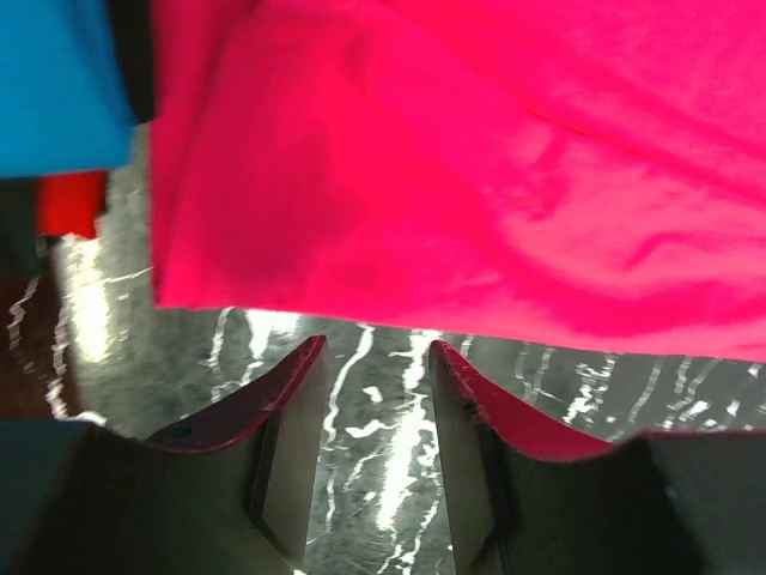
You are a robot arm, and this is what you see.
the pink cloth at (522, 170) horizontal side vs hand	Right.
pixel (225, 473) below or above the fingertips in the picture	Below.
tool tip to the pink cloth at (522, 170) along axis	6.7 centimetres.
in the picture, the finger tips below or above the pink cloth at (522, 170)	Below.
